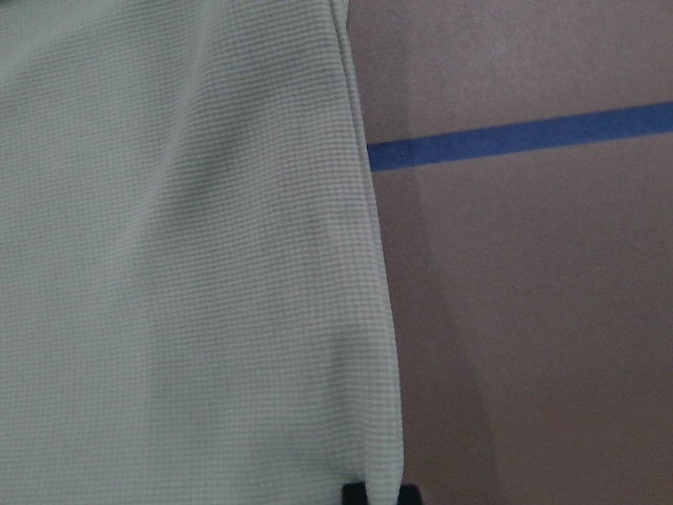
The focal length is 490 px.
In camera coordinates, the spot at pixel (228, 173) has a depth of 173 mm.
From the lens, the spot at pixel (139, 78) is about 189 mm away.
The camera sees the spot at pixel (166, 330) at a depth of 174 mm.
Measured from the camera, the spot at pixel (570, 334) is 158 mm away.
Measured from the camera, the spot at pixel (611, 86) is 162 mm away.
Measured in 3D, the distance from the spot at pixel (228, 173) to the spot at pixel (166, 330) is 61 mm.
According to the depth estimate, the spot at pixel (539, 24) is 168 mm from the camera.
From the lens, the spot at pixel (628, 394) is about 153 mm away.
